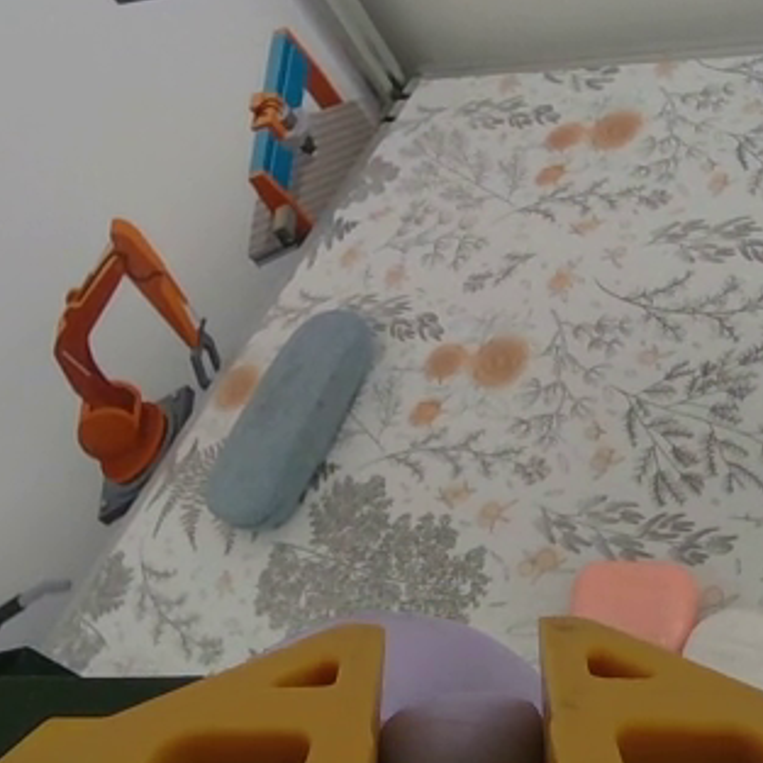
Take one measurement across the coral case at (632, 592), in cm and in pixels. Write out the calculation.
Real span ~ 5.8 cm
Edges: (581, 573), (698, 616)
Span in pixels = sqrt((698 - 581)**2 + (616 - 573)**2) = 125 px
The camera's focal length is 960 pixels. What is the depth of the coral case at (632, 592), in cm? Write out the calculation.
Distance = focal length * real span / span in pixels = 960 * 5.8 / 125 = 44.5 cm
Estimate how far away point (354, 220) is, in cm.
77.0
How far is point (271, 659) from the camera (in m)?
0.082
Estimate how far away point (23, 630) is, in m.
0.698
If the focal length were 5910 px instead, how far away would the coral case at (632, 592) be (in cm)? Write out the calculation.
Distance = focal length * real span / span in pixels = 5910 * 5.8 / 125 = 274.2 cm
